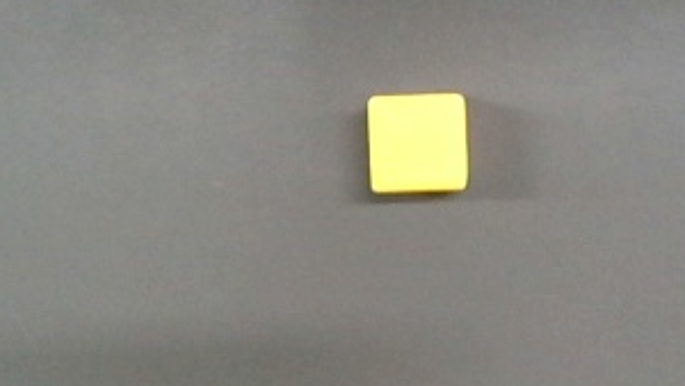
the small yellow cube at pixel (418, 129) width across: 1.9in
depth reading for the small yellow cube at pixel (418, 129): 17.9in
